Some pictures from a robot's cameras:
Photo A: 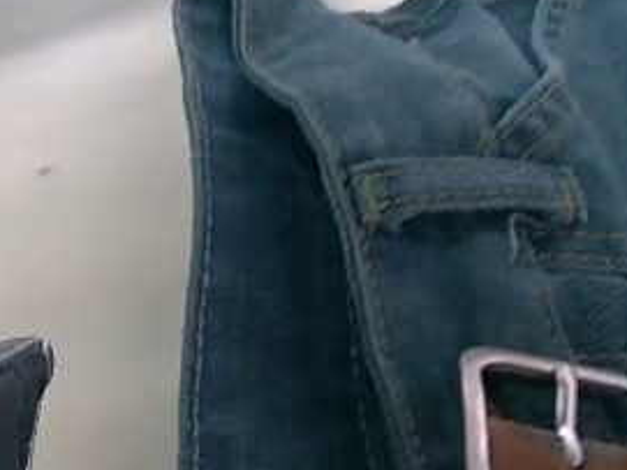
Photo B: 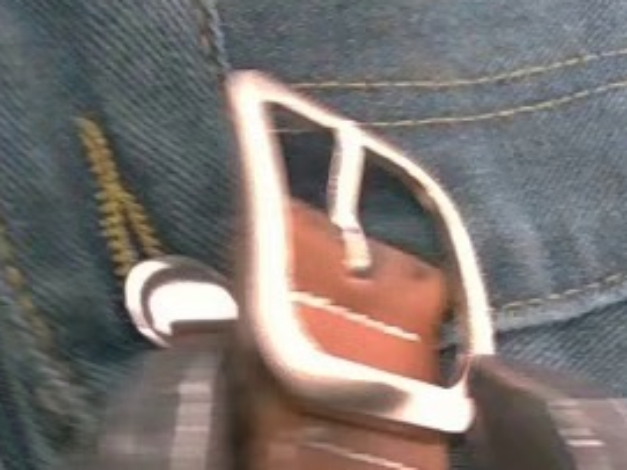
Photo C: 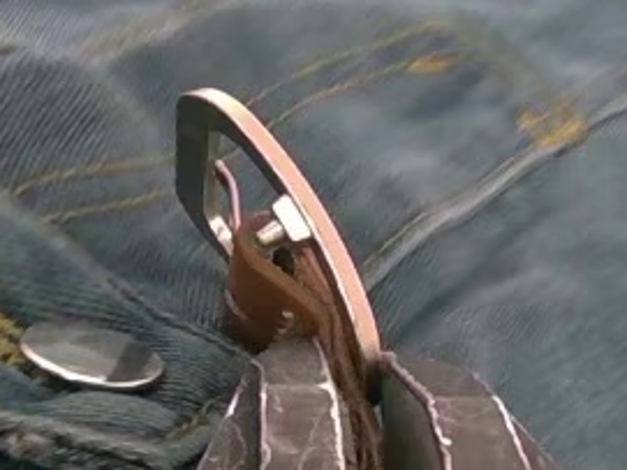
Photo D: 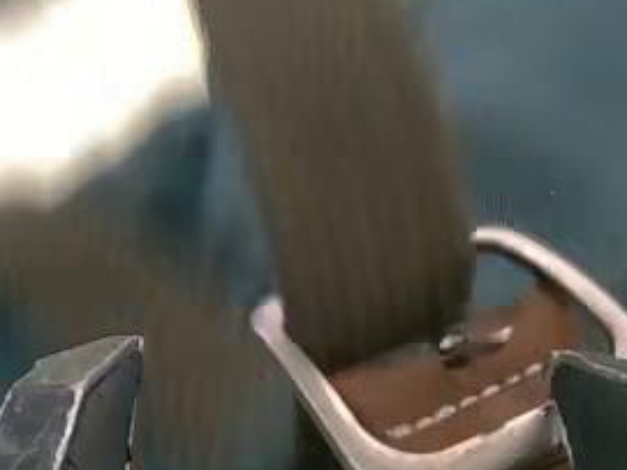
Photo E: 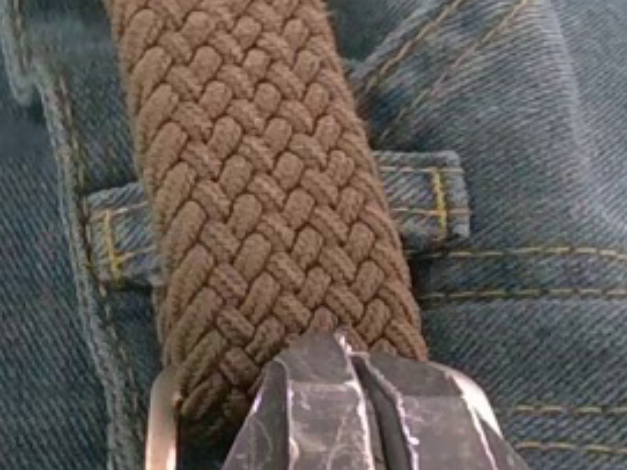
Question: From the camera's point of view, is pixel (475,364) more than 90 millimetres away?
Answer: Yes.

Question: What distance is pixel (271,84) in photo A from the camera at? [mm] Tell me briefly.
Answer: Around 196 millimetres.

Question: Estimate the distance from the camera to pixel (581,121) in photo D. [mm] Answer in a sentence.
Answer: I'd say 221 millimetres.

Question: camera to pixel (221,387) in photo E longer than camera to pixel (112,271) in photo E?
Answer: No.

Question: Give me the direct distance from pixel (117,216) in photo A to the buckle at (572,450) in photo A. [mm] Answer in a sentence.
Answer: They're about 133 millimetres apart.

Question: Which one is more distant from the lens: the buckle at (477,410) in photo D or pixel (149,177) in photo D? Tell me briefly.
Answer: pixel (149,177) in photo D

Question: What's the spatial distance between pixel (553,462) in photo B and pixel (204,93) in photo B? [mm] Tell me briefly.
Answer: Roughly 63 millimetres.

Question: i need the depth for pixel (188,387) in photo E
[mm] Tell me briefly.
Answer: About 98 millimetres from the camera.

